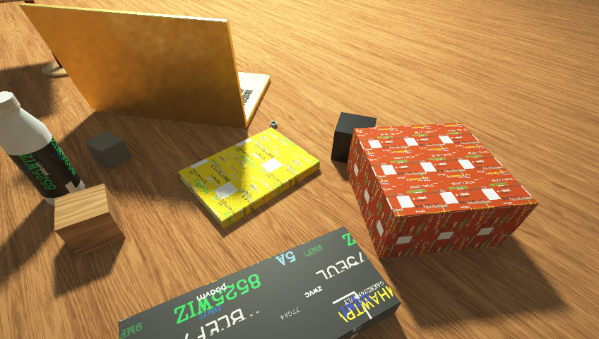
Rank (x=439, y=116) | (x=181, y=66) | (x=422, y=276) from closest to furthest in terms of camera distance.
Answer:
(x=422, y=276) < (x=181, y=66) < (x=439, y=116)

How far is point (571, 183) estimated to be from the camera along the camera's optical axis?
0.463 metres

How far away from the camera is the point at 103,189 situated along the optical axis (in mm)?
354

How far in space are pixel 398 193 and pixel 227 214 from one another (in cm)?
21.1

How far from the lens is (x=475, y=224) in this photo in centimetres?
33.1

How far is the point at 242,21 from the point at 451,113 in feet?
2.471

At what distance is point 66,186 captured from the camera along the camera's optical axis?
38.9 centimetres

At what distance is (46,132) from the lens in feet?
1.165

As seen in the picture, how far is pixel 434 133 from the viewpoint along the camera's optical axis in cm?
41.0

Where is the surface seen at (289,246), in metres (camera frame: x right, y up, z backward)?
(-0.012, -0.095, -0.364)

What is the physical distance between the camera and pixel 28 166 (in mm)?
351

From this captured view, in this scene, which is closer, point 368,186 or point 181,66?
point 368,186

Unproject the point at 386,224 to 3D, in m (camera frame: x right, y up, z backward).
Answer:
(0.096, -0.061, -0.322)

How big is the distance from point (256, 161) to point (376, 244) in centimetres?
21.3

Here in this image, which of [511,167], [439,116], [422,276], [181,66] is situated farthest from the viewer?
[439,116]

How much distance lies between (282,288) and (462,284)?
20.6cm

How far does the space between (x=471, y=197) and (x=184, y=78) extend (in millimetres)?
440

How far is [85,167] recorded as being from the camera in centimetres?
45.6

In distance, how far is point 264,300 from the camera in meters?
0.288

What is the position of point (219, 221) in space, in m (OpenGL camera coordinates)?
(-0.105, -0.068, -0.387)

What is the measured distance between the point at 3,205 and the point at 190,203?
9.74 inches

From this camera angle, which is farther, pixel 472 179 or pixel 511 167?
pixel 511 167
